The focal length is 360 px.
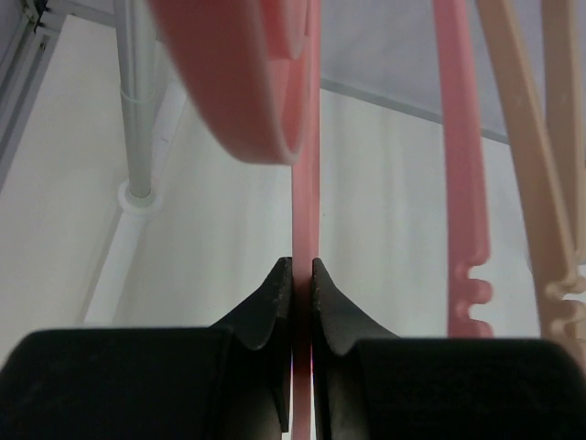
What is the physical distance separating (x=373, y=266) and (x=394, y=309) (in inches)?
2.92

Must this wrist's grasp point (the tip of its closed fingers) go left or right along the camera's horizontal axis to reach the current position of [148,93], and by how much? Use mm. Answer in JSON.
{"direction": "left", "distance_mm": 109}

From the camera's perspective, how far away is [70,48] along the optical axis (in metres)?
0.516

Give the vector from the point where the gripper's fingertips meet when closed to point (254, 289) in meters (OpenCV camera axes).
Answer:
(-0.062, 0.076, 0.351)

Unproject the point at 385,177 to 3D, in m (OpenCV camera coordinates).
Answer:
(0.156, -0.076, 0.632)

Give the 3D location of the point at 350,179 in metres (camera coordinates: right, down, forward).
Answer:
(0.089, -0.070, 0.606)

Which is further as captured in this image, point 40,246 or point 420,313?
point 420,313

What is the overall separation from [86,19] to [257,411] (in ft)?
2.206

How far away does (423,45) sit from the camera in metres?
0.574

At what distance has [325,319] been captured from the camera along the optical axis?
0.277 ft

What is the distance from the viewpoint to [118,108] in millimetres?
511

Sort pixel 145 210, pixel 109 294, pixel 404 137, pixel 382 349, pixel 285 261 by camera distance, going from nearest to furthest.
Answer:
pixel 382 349, pixel 285 261, pixel 109 294, pixel 145 210, pixel 404 137

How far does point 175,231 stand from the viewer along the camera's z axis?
1.600 feet

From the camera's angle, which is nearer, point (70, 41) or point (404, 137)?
point (70, 41)

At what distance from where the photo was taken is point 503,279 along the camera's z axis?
650mm

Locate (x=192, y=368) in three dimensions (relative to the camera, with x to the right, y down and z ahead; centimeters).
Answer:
(-0.9, 1.3, 3.2)

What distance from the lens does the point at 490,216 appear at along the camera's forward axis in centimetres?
68.5

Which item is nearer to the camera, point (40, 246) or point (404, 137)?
point (40, 246)

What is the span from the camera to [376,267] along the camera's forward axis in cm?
57.2

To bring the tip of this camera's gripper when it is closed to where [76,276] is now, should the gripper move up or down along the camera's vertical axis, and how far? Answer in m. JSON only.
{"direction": "down", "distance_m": 0.049}

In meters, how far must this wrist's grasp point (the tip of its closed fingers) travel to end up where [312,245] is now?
0.026

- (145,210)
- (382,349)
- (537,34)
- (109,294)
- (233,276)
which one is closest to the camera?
(382,349)

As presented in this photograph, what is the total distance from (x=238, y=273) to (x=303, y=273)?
0.389 meters

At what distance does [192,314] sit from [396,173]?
0.415 metres

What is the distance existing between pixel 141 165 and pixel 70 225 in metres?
0.162

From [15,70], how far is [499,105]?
0.818 metres

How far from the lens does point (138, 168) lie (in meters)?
0.372
